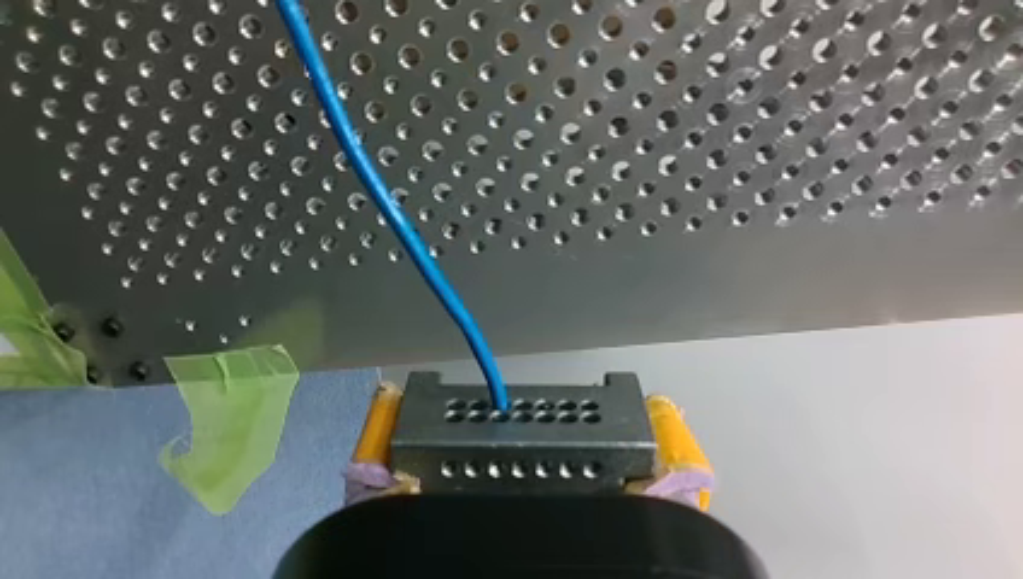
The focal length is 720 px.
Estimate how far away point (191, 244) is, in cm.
35.3
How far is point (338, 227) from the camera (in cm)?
34.3
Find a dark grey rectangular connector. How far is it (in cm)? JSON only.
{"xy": [570, 442], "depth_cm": 10.9}
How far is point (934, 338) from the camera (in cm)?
46.4
